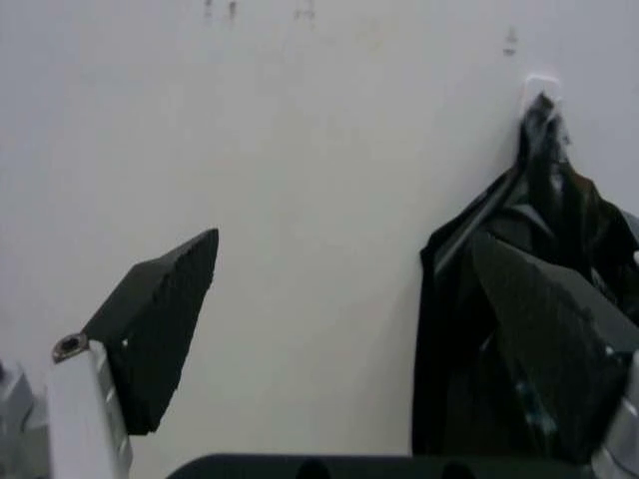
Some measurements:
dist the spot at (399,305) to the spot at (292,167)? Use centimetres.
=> It comes to 21.9 cm.
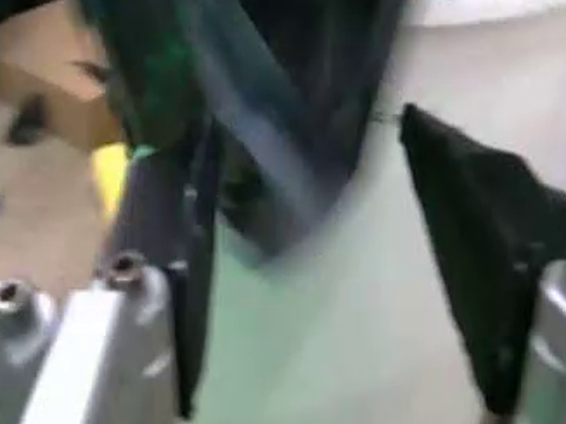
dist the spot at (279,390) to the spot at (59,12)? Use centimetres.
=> It comes to 71.9 cm.
